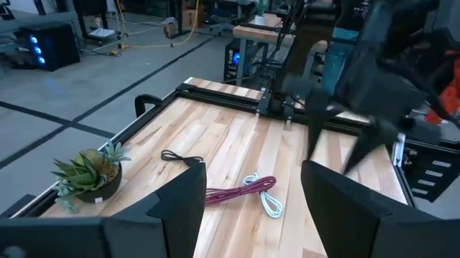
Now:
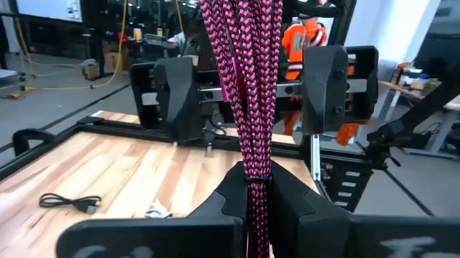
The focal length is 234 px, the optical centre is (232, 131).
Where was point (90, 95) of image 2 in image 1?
[171, 53]
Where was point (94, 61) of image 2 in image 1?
[174, 20]
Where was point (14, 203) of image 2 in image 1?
[145, 153]
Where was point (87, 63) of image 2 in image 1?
[168, 21]
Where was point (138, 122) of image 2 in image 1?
[223, 91]
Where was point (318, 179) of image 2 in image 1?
[398, 165]
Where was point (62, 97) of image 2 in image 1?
[148, 55]
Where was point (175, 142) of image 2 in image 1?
[257, 113]
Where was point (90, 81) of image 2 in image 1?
[170, 39]
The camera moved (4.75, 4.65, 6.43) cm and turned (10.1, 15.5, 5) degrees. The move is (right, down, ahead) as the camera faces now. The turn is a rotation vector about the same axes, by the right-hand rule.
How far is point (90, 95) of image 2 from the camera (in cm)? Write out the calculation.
Match in image 1: (171, 53)
Lens distortion: small
Corrected for the turn = (171, 53) rotated by (-10.1, -15.5, -5) degrees = (95, 99)
Parallax in x = 95 − 90 = 5 px, too small to triangulate
Estimated depth ≈ 332.2 cm
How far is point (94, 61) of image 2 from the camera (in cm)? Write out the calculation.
Match in image 1: (174, 20)
Lens distortion: small
Corrected for the turn = (174, 20) rotated by (-10.1, -15.5, -5) degrees = (98, 66)
Parallax in y = 66 − 61 = 5 px, too small to triangulate
Estimated depth ≈ 408.1 cm
